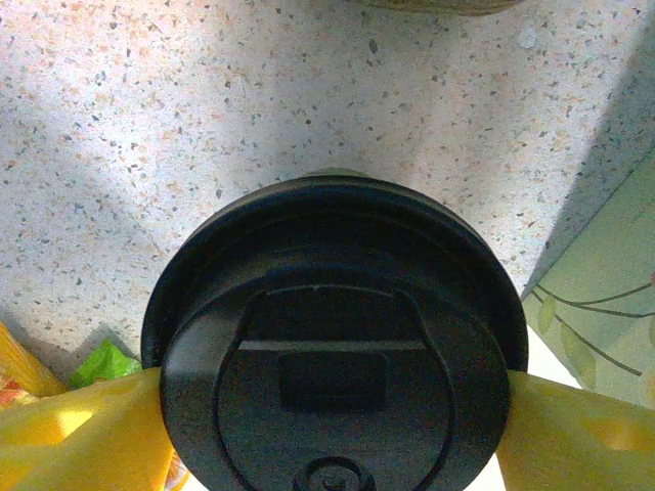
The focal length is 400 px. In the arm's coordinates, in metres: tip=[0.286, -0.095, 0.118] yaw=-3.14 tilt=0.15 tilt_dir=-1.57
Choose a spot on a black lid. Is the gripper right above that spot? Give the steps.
Black lid: at (335, 322)
Going straight down, the gripper lands at: (332, 391)
Gap right in the image ≈ 0.001 m
Gap up in the image ≈ 0.025 m
Image right, in the arm's axes = (cos(yaw), sin(yaw)) = (cos(-3.14), sin(-3.14)) = (-1.000, -0.002)
Image up, in the arm's axes = (-sin(yaw), cos(yaw)) = (0.002, -1.000)
Move = gap right × image right + gap up × image up = 0.001 × (-1.000, -0.002) + 0.025 × (0.002, -1.000) = (-0.001, -0.025) m
Target = tip + move = (0.286, -0.095) + (-0.001, -0.025) = (0.285, -0.120) m
Length of the move = √((-0.001)² + (-0.025)²) = 0.025 m
Lined up (within 0.02 m)? 0.025 ≥ 0.02, so no
